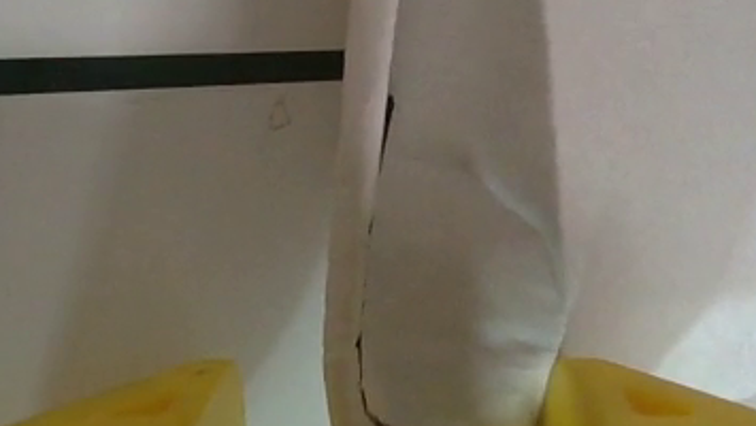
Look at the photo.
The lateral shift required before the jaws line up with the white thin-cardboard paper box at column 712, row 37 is 5.3 cm to the right.
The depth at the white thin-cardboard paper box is 13.9 cm.
